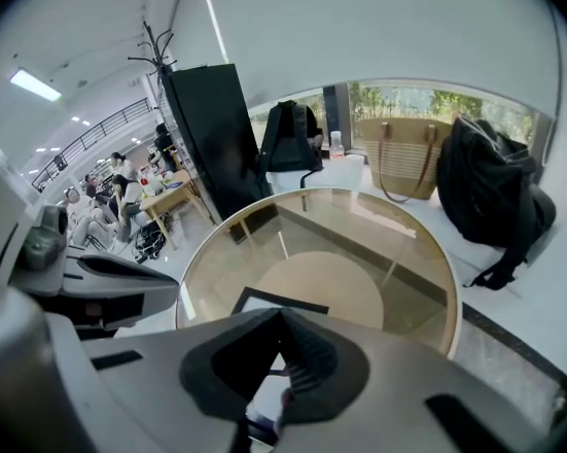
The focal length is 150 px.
Estimate depth: pixel (270,90). Report lengths in cm. Roughly is fine.
Answer: 77 centimetres
Find the depth of pixel (282,84). Report lengths in cm. Roughly is fine.
Answer: 69 centimetres
Estimate how far from the lens pixel (343,109) is. Report lengths in cm. Roughly is fine.
Answer: 64 centimetres
From where this photo was taken, how far away is pixel (413,133) (cm)? Roughly is fine.
Answer: 35 centimetres
